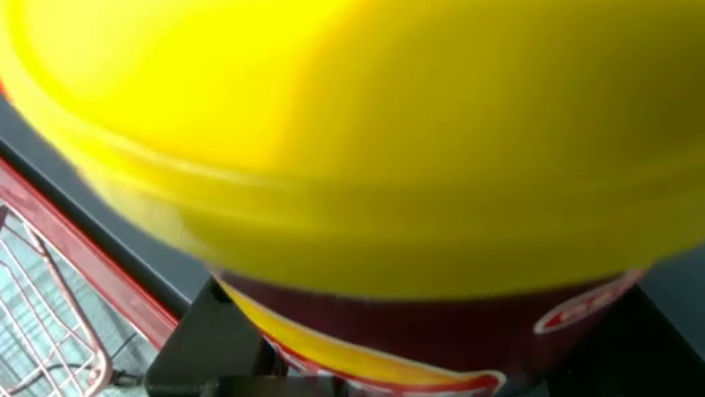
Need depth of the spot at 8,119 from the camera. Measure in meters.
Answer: 0.321 meters.
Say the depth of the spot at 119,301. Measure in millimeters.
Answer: 260 millimeters.
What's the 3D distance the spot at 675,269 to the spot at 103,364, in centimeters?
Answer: 127.6 centimeters.
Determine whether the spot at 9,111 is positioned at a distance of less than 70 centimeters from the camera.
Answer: Yes.
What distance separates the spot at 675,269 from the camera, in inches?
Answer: 9.0 inches.
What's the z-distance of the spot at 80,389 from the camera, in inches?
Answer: 45.8 inches.
